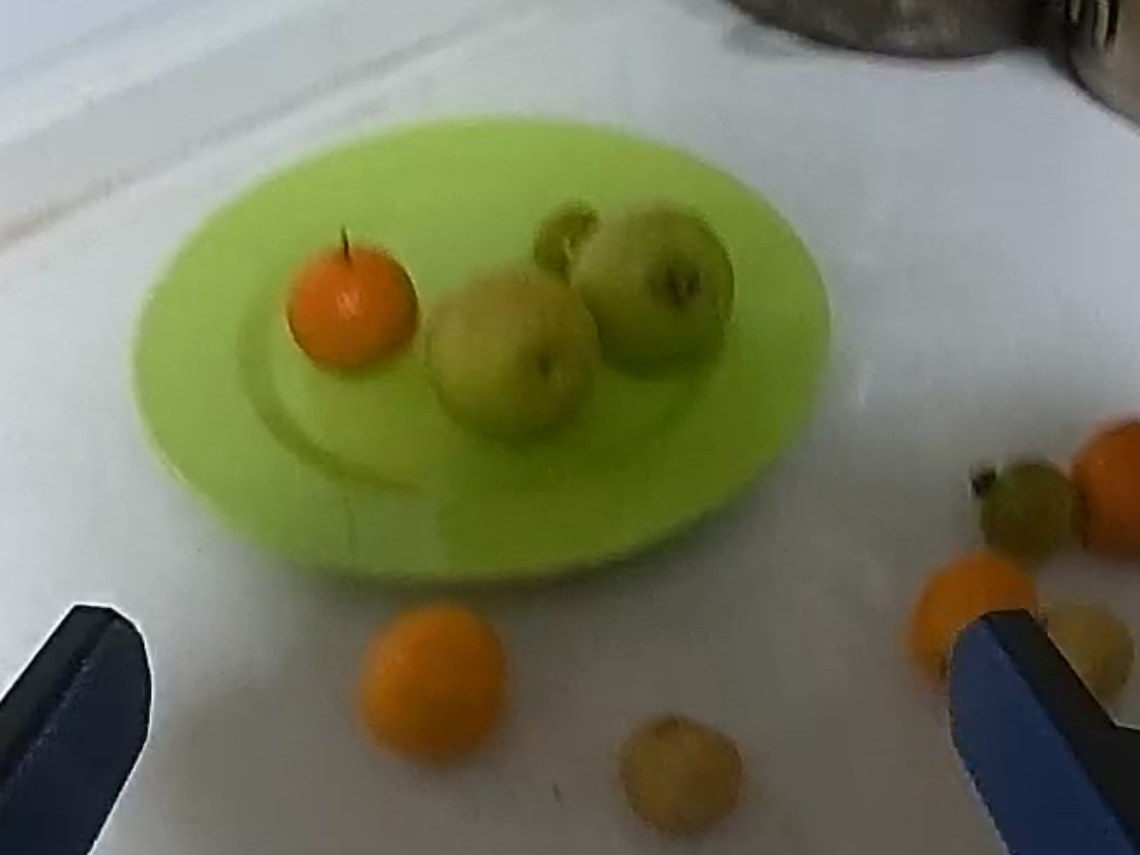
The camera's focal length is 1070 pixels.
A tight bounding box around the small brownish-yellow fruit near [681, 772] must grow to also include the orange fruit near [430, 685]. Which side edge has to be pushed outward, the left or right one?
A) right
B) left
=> B
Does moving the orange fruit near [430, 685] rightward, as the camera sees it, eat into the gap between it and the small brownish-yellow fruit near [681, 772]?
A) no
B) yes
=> B
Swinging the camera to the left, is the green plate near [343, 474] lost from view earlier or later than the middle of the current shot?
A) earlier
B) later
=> B
